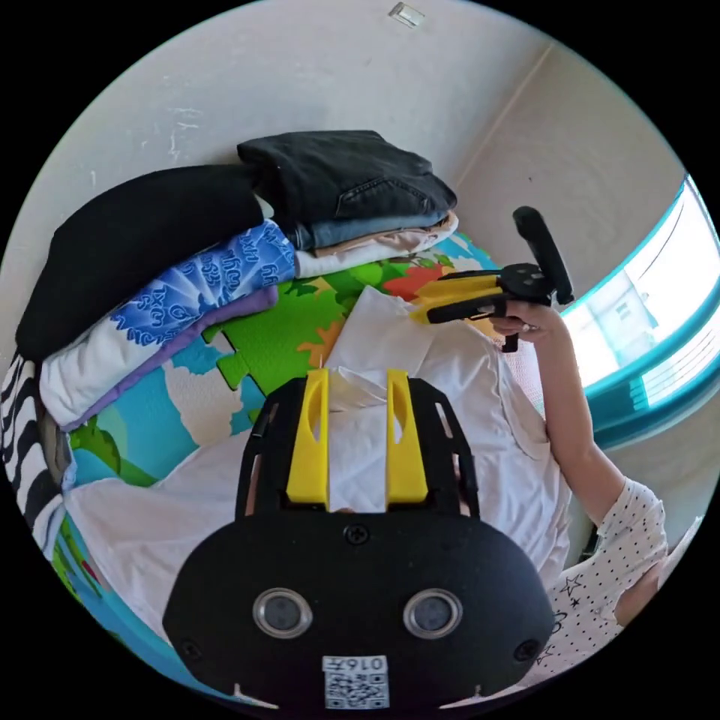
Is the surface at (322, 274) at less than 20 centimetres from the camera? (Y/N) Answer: N
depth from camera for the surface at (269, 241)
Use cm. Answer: 20.3 centimetres
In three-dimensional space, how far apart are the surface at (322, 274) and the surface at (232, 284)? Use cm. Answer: 17.8 centimetres
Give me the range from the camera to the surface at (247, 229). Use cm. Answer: 18.8 centimetres
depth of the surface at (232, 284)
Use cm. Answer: 18.8 centimetres
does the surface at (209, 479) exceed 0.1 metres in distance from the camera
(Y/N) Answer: Y
